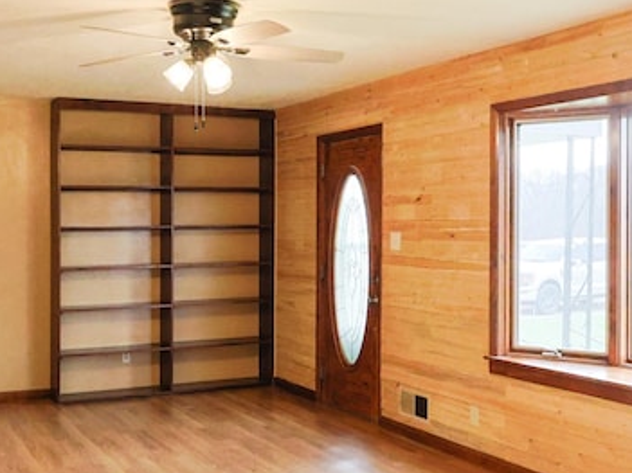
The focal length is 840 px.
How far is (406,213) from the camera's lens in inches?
228

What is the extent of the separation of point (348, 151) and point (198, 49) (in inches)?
112

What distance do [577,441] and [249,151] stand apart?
4.02 metres

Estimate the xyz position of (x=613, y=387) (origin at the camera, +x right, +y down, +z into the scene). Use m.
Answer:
(1.46, 0.74, 4.25)

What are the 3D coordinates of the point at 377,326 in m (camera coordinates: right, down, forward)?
(0.45, 0.66, 6.23)

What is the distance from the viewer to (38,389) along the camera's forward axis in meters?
6.93

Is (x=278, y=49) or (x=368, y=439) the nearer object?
(x=278, y=49)

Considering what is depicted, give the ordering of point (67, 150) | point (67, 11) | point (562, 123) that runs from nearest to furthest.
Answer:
point (67, 11)
point (562, 123)
point (67, 150)

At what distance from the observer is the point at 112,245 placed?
7.05 m

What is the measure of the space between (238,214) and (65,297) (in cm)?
171

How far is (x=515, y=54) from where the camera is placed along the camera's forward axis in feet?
15.9

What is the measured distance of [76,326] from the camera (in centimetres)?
692

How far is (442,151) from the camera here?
5.44 metres

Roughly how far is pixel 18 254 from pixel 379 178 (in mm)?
3062

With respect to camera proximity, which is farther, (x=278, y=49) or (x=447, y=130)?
(x=447, y=130)

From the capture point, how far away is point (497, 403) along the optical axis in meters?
4.99

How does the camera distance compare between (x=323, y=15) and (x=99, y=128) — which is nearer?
(x=323, y=15)

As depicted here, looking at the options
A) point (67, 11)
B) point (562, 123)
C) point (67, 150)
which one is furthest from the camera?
point (67, 150)

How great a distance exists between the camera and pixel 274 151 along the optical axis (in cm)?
759

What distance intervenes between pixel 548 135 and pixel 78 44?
8.98 feet

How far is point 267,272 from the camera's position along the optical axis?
25.1 feet

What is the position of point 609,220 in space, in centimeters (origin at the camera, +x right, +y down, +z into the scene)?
(158, -9, 467)

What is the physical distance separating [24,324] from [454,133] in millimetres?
3911
